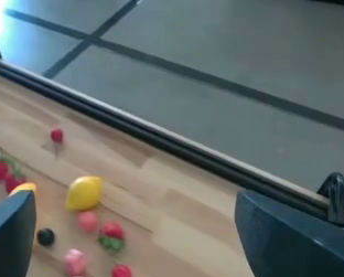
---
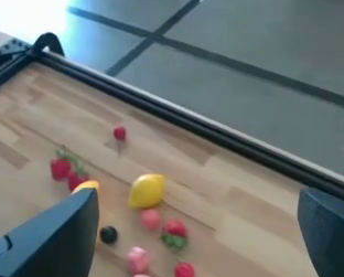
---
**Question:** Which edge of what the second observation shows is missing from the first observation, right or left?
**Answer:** left

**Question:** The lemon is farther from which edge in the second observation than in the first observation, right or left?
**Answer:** left

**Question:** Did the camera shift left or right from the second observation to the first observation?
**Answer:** right

